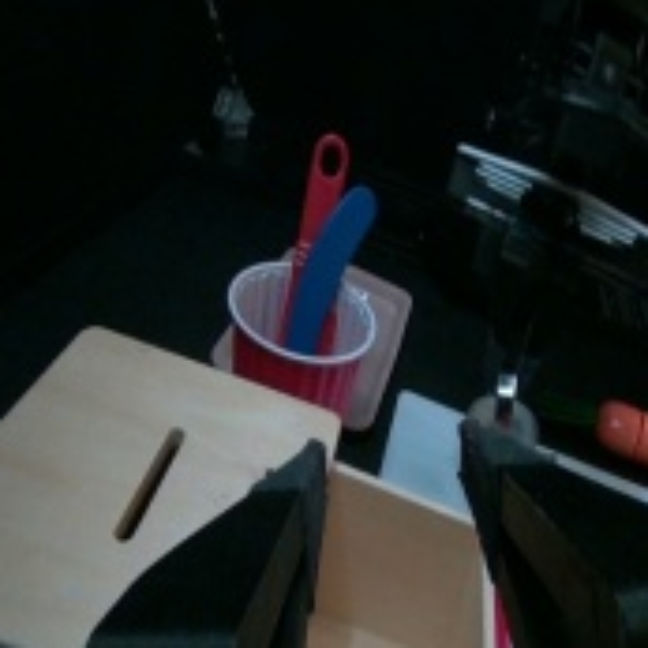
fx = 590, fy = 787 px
Find the depth of point 252,192.
Answer: 29.5 inches
Say which is more distant from the camera: point 398,432 or point 20,447.
Answer: point 398,432
I'd like the distance from the camera to point 410,398.
Answer: 20.2 inches
What is the direct line distance between point 410,398 and point 406,338?
Answer: 3.5 inches
Tell me if point 110,368 is beyond 5.4 inches from the camera.
Answer: yes
